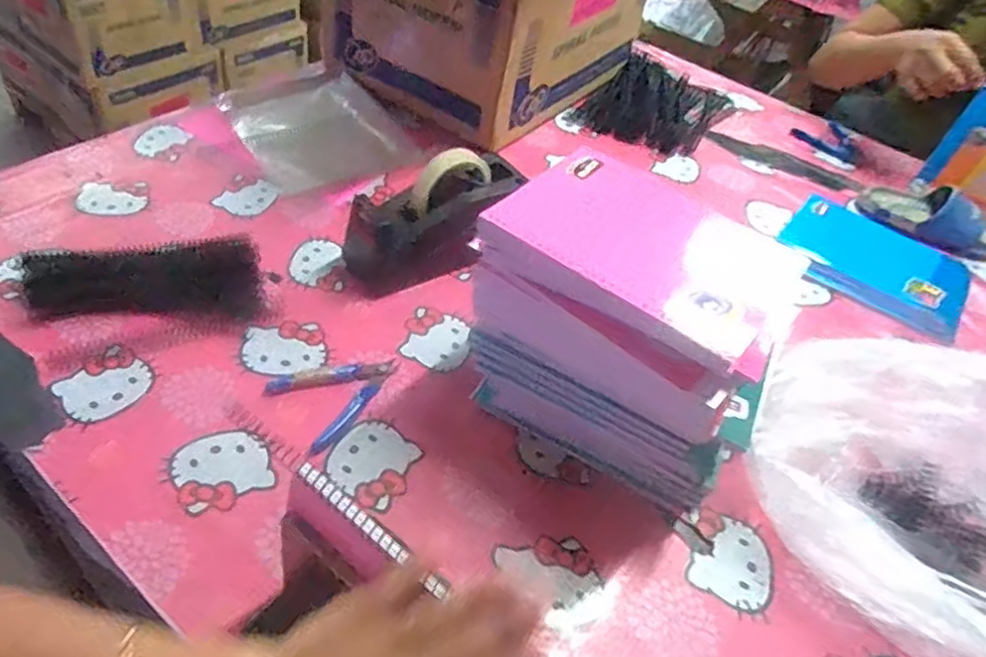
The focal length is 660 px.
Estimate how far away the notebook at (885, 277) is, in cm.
81.0
